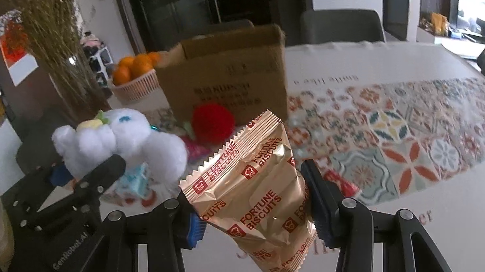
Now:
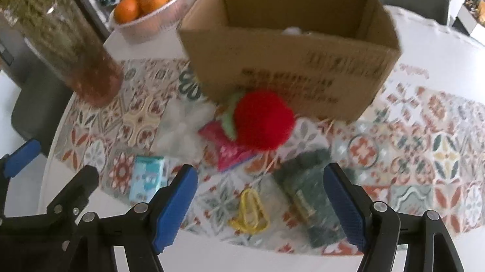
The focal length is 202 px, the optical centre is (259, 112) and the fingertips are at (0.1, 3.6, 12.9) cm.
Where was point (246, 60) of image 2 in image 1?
[194, 82]
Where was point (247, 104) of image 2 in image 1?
[199, 110]
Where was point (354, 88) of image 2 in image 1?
[265, 85]
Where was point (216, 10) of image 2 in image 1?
[179, 59]
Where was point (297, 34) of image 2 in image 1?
[215, 54]
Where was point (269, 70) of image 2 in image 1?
[209, 85]
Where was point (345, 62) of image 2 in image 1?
[249, 65]
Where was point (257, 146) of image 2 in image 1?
[210, 141]
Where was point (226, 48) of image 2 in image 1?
[182, 75]
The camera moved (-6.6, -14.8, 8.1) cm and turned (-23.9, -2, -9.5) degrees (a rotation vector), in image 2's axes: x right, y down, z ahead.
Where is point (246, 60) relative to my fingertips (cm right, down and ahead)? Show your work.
Same point in image 1: (194, 82)
Lens distortion: small
Corrected for the turn = (194, 82) rotated by (23.9, 2, 9.5) degrees = (205, -27)
Disparity in y = -27 − 60 = -87 px
Pixels from centre = -27 − 112 = -139 px
Depth = (focal length × move down − pixels from centre × move ahead) ÷ disparity = (202 × (-14.8) − (-139) × 8.1) ÷ (-87) = (-2989.6 − (-1125.9)) ÷ (-87) = -1863.7 ÷ (-87) = 21.4 cm
Right of the camera = (x − centre x) × depth ÷ focal length = (246 − 259) × 21.4 ÷ 202 = -1.4 cm
Down from the camera = (y − centre y) × depth ÷ focal length = (60 − 112) × 21.4 ÷ 202 = -5.5 cm
From the fingertips = (right, down, depth) − fingertips = (-1.4, -5.5, 21.4) − (0.1, 3.6, 12.9) = (-1.5, -9.1, 8.5) cm
Between the fingers? no
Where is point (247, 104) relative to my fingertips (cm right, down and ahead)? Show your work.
Same point in image 1: (199, 110)
Lens distortion: small
Corrected for the turn = (199, 110) rotated by (23.9, 2, 9.5) degrees = (209, 10)
Disparity in y = 10 − 104 = -94 px
Pixels from centre = 10 − 112 = -102 px
Depth = (focal length × move down − pixels from centre × move ahead) ÷ disparity = (202 × (-14.8) − (-102) × 8.1) ÷ (-94) = (-2989.6 − (-826.2)) ÷ (-94) = -2163.4 ÷ (-94) = 23.0 cm
Right of the camera = (x − centre x) × depth ÷ focal length = (247 − 259) × 23.0 ÷ 202 = -1.4 cm
Down from the camera = (y − centre y) × depth ÷ focal length = (104 − 112) × 23.0 ÷ 202 = -0.9 cm
From the fingertips = (right, down, depth) − fingertips = (-1.4, -0.9, 23.0) − (0.1, 3.6, 12.9) = (-1.5, -4.5, 10.1) cm
Between the fingers? no
